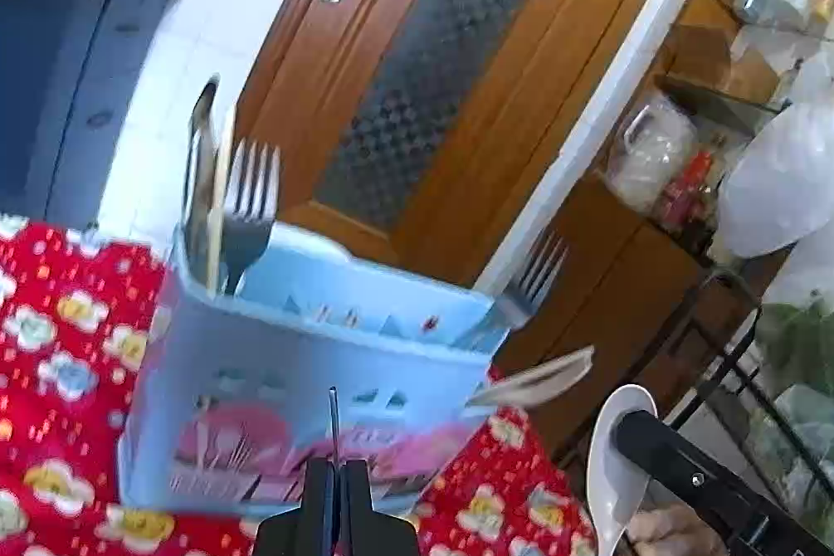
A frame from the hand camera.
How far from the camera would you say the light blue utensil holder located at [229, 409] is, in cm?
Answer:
about 20.5 cm
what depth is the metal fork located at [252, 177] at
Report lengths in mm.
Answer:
about 219 mm
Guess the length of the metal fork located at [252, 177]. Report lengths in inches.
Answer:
about 2.3 in
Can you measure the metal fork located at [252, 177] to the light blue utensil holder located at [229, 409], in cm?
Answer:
about 10.2 cm
